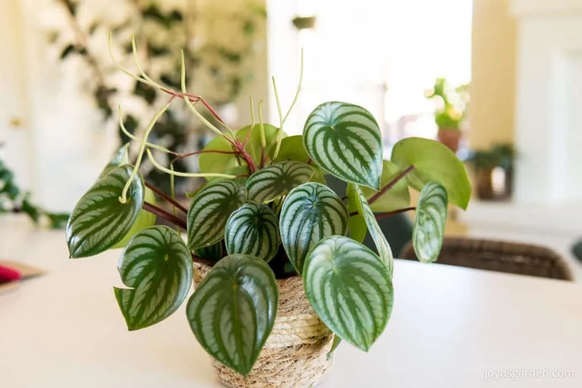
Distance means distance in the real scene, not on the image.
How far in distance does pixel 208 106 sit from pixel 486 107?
2.33 metres

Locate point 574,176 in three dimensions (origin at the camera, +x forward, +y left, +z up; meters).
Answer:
(2.43, -1.30, 0.08)

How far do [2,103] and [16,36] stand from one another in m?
0.33

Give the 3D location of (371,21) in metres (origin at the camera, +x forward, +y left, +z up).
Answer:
(3.16, -0.48, 1.03)

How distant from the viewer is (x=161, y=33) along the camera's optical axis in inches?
130

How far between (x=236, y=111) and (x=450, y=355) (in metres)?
2.98

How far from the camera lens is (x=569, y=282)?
1.00m

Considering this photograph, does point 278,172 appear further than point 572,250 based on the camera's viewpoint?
No

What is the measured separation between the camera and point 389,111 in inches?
125

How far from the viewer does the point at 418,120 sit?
3115 millimetres

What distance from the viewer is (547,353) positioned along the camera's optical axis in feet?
2.14

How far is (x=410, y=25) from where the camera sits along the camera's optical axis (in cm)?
303

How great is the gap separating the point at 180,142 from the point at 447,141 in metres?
1.49

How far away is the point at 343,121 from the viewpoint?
49 cm

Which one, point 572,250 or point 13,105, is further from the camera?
point 13,105

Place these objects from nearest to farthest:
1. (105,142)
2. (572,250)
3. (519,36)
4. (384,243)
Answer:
(384,243), (572,250), (519,36), (105,142)

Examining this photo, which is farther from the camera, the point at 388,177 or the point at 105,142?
the point at 105,142

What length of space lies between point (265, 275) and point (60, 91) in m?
2.60

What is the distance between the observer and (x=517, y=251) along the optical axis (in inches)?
46.8

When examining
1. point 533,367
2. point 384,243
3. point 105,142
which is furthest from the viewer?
point 105,142

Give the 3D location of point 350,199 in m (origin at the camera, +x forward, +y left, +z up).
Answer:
(0.53, -0.06, -0.01)

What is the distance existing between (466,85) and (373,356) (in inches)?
94.2

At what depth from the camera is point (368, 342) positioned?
1.41 ft
